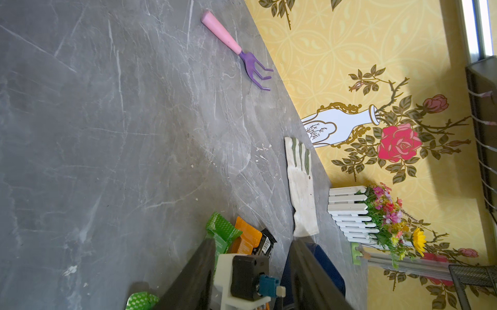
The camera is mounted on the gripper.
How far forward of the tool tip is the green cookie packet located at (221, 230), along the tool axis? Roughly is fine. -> 129 mm
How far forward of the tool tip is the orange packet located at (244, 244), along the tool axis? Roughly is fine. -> 136 mm
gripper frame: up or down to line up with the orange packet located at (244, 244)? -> down
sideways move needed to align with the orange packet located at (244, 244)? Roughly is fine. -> left: 9 mm
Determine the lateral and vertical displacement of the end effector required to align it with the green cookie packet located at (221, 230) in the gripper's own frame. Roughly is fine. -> left: 44 mm; down: 143 mm
